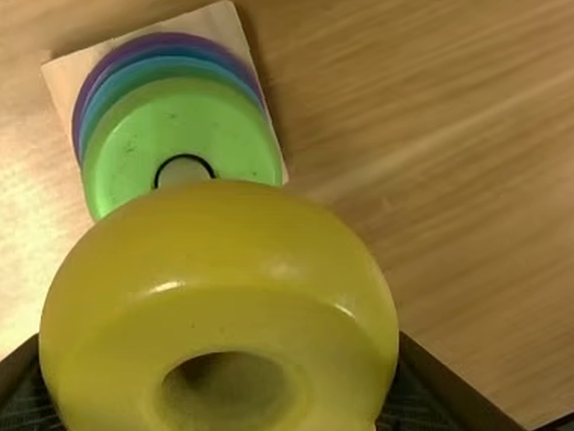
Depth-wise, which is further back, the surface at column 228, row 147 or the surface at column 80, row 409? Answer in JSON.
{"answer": "surface at column 228, row 147"}
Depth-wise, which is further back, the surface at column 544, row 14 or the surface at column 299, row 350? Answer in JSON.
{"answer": "surface at column 544, row 14"}
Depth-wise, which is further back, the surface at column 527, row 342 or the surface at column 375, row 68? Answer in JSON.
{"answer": "surface at column 527, row 342"}
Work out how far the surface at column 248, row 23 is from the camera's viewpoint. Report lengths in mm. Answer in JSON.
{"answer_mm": 257}
